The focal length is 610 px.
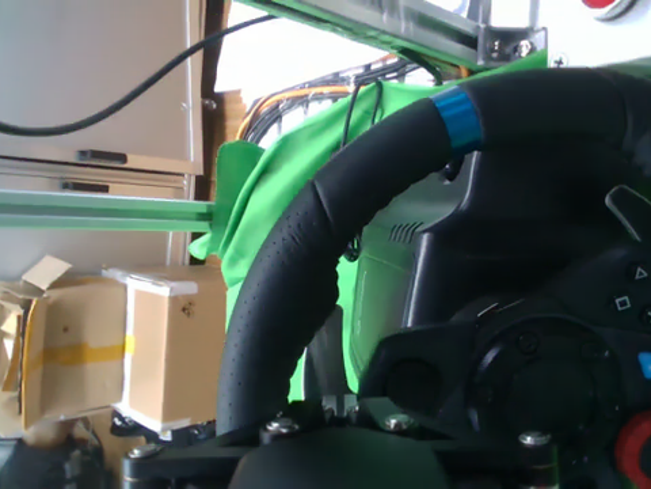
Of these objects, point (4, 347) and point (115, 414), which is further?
point (115, 414)

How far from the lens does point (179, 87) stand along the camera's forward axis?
204.3 centimetres

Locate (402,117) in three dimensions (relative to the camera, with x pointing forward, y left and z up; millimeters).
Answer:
(237, -30, 49)

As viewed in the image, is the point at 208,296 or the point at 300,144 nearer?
the point at 300,144

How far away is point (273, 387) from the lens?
243mm

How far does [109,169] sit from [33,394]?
2.248 feet

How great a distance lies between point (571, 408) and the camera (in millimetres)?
265

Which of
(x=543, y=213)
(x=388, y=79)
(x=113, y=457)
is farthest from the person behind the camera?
(x=113, y=457)

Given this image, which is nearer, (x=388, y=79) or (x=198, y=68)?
(x=388, y=79)

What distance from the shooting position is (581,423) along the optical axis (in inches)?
10.46

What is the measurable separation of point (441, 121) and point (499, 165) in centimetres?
9.4

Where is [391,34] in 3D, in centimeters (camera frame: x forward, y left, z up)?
(36.8, -4.0, 12.6)

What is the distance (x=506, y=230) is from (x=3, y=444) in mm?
2751

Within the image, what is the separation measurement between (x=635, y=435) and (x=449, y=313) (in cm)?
10.2

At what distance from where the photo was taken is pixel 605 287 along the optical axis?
26.4cm

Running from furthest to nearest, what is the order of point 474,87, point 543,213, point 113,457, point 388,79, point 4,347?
point 113,457 → point 4,347 → point 388,79 → point 543,213 → point 474,87

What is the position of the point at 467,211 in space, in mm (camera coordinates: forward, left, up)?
(316, -74, 17)

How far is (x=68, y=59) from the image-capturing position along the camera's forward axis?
1.86 metres

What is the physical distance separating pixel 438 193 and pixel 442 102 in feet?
0.37

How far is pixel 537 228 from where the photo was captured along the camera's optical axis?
1.036 ft

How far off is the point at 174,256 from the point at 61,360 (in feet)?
1.80

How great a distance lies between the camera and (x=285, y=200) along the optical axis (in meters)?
0.59

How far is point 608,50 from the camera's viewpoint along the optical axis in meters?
0.32
